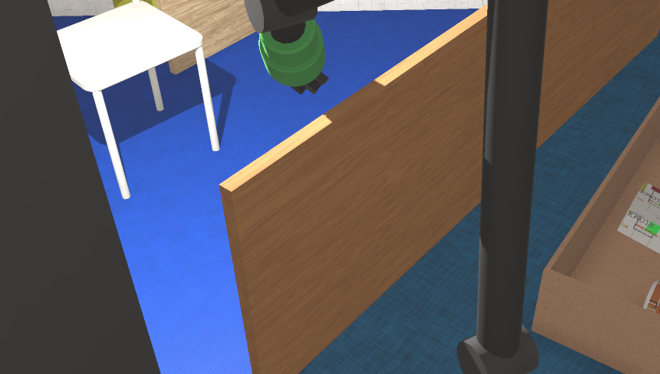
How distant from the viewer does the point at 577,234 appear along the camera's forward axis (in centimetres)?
104.1

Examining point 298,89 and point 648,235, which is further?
point 298,89

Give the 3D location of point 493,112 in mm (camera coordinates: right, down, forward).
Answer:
(136, -62, 621)

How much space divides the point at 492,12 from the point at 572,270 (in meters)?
0.639

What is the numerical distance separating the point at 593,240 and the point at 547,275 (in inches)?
9.60

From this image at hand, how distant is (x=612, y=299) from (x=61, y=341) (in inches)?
45.74

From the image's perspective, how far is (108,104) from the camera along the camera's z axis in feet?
9.958

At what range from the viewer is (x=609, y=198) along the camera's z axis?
115.6cm

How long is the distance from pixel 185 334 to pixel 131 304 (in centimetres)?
40.4

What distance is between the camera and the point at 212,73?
3.185 meters

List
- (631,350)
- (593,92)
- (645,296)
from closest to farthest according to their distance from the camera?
(631,350), (645,296), (593,92)

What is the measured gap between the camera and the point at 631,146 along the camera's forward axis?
3.816 feet

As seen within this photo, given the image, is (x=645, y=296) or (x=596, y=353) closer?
(x=596, y=353)

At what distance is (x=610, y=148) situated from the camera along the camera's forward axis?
1.356m

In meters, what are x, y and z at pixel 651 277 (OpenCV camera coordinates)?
(0.475, 0.134, 1.108)

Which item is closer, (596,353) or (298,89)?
(596,353)

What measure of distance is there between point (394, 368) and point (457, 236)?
0.277 meters

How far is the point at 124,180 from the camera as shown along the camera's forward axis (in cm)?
252.5

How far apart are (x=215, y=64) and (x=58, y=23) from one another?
920 millimetres

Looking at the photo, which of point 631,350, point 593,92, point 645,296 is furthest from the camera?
point 593,92

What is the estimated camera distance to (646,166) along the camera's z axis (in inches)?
51.49

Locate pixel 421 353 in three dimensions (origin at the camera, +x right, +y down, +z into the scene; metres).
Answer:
(0.125, 0.227, 1.023)

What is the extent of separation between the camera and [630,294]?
1.084 metres
